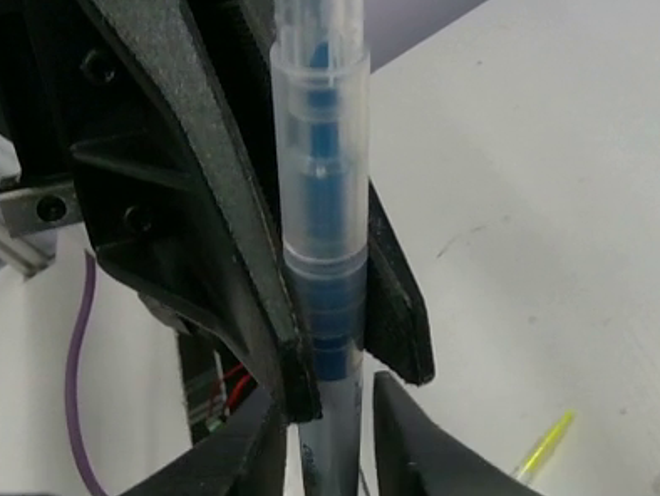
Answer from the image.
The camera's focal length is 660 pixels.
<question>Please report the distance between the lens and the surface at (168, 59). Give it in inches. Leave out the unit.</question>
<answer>3.8</answer>
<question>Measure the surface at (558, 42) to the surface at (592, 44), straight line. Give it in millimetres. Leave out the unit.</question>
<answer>31</answer>
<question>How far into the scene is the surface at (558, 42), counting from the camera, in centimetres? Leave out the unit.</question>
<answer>58.4</answer>
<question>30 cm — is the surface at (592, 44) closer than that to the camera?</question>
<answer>Nope</answer>
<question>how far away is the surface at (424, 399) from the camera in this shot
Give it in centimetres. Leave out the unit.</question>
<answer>43.7</answer>
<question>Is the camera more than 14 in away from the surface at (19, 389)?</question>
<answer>Yep</answer>
